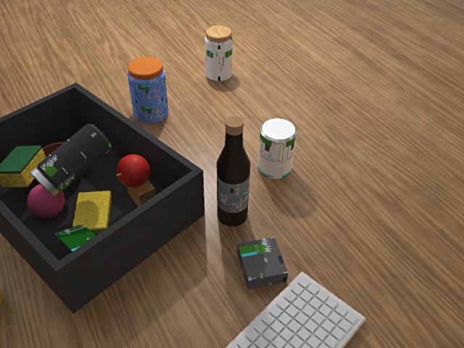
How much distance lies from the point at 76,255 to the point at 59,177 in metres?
0.183

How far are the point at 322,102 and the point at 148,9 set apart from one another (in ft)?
2.333

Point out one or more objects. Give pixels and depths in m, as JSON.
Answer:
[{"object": "jar", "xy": [218, 53], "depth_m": 1.220}, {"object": "box", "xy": [262, 263], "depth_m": 0.833}]

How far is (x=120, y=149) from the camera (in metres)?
1.043

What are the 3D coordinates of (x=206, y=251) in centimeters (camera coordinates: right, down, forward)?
(-4.6, 14.2, 88.6)

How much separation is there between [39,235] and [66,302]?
17.7 cm

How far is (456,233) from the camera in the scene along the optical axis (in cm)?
92.3

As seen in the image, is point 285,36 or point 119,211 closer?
point 119,211

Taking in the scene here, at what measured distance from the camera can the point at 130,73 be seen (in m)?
1.068

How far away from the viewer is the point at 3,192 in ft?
3.215

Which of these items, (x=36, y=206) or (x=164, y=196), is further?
(x=36, y=206)

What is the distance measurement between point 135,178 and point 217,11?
34.68 inches

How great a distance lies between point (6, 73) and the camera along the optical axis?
1299 mm

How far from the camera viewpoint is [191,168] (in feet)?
2.850

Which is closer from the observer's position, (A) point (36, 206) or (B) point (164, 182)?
(A) point (36, 206)

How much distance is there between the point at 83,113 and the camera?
108.4cm

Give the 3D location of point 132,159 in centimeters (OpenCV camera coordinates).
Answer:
(-18.5, -2.6, 89.5)

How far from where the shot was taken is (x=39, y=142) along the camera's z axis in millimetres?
1050
